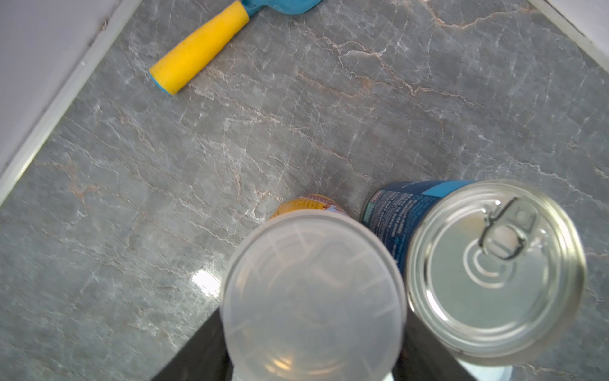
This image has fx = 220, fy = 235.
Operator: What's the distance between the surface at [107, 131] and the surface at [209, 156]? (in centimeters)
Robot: Roughly 10.6 cm
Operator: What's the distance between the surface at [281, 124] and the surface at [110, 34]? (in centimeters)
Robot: Roughly 19.2 cm
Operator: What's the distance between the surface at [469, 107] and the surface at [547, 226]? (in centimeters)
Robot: Roughly 14.6 cm
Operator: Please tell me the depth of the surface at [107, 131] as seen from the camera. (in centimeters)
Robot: Roughly 22.1 cm
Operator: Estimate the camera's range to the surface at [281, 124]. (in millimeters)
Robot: Roughly 214 mm
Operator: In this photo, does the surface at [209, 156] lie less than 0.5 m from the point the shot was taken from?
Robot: Yes
